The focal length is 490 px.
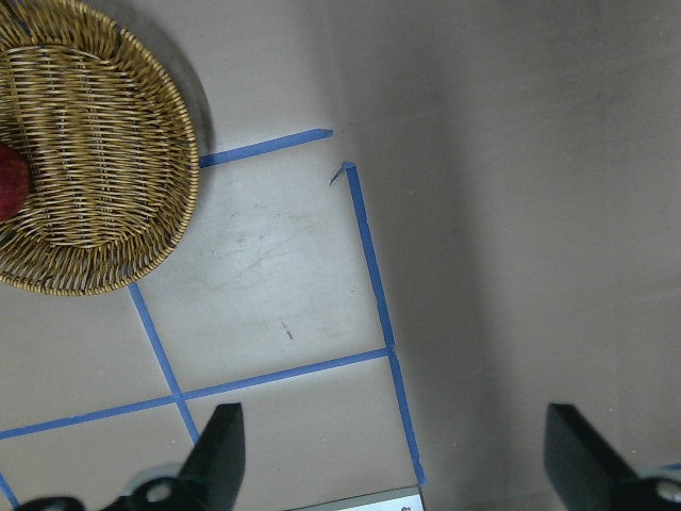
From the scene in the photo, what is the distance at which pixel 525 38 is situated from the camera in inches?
16.69

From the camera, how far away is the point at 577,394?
0.55 meters

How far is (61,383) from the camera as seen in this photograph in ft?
1.69

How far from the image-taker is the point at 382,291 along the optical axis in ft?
1.63

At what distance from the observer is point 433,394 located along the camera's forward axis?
54.1 cm

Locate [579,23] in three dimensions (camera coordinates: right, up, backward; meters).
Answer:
(0.201, 0.198, -0.422)

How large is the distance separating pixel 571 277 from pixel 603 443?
0.41m

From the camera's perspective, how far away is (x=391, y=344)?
20.38 inches

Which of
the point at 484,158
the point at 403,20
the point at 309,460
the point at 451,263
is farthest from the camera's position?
the point at 309,460

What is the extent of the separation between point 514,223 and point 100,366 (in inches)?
17.53

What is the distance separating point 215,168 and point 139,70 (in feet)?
0.33

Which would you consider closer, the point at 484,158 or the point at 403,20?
the point at 403,20

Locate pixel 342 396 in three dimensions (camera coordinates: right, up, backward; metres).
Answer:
(-0.003, -0.155, -0.536)

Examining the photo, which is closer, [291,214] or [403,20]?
[403,20]

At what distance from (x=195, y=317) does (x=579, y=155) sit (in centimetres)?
40.4

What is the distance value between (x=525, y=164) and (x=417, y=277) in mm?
147

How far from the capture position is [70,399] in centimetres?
52.3

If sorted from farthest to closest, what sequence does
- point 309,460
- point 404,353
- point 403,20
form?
1. point 309,460
2. point 404,353
3. point 403,20

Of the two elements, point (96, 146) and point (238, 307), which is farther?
point (238, 307)

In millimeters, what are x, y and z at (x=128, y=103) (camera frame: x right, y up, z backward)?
(-186, 129, -420)

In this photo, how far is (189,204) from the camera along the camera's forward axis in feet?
1.42

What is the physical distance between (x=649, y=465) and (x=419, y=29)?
566 mm

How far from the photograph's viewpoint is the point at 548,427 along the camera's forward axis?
0.14 m
